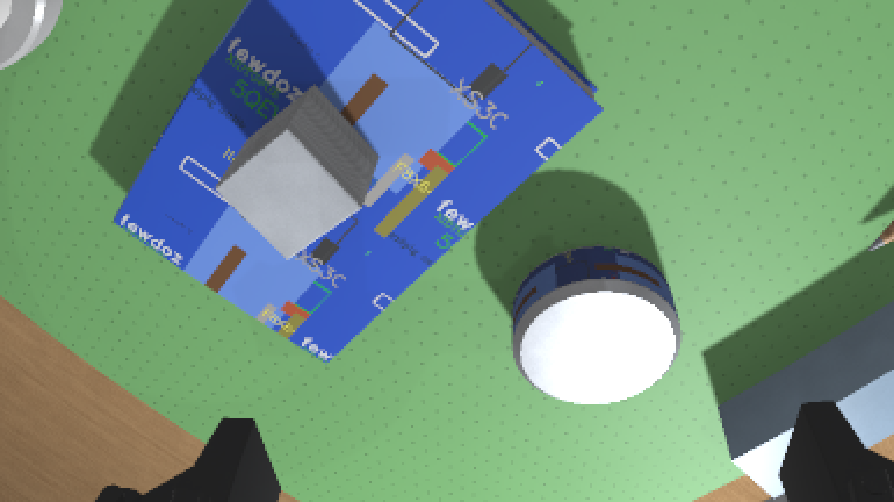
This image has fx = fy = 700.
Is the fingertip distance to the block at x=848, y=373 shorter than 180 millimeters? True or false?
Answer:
False.
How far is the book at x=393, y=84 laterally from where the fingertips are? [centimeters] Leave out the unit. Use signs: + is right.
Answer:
-5.0
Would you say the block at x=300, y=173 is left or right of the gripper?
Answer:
left
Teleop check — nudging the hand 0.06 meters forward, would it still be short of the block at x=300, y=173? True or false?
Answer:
True.
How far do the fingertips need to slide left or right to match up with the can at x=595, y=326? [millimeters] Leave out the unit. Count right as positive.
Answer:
36
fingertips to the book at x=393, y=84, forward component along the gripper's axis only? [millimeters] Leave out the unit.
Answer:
181
